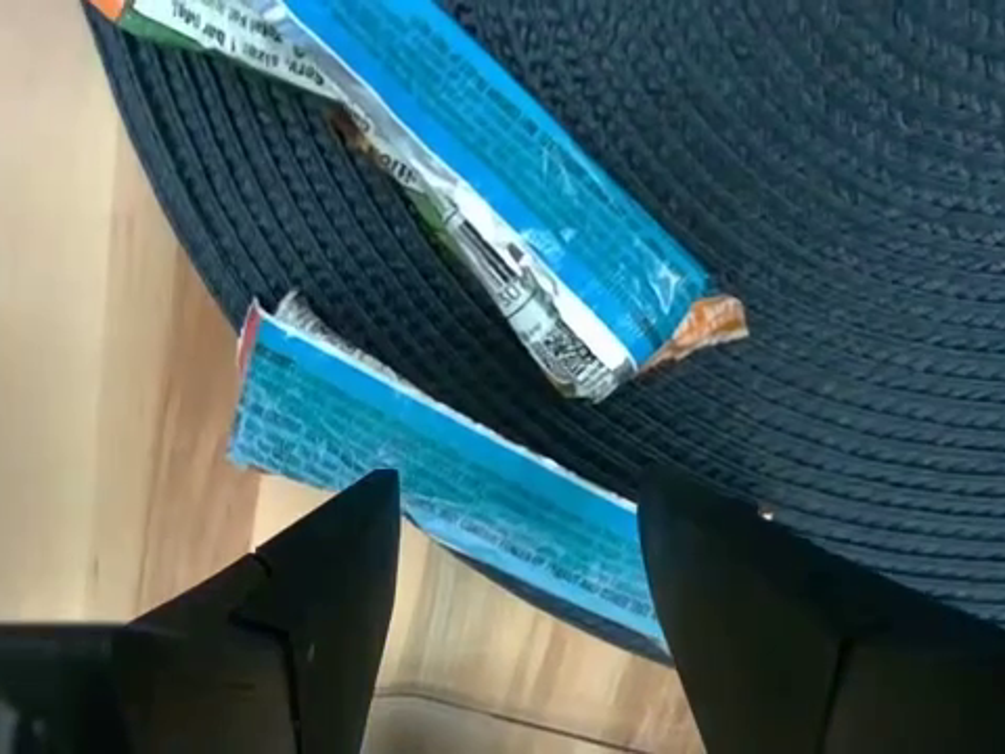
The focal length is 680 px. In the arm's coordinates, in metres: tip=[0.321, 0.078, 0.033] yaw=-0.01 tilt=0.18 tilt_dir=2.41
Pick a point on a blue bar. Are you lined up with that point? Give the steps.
Blue bar: pixel (415, 482)
Going straight down, the gripper lands at: (535, 423)
Gap right in the picture ≈ -0.024 m
Gap up in the picture ≈ -0.008 m
Picture right, in the arm's axes = (cos(yaw), sin(yaw)) = (cos(-0.01), sin(-0.01)) = (1.000, -0.010)
Picture up, in the arm's axes = (-sin(yaw), cos(yaw)) = (0.010, 1.000)
Move = gap right × picture right + gap up × picture up = -0.024 × (1.000, -0.010) + (-0.008) × (0.010, 1.000) = (-0.024, -0.008) m
New position = tip + move = (0.321, 0.078) + (-0.024, -0.008) = (0.297, 0.070) m
Distance to move = √((-0.024)² + (-0.008)²) = 0.025 m
Lined up (within 0.02 m)? 0.025 ≥ 0.02, so no
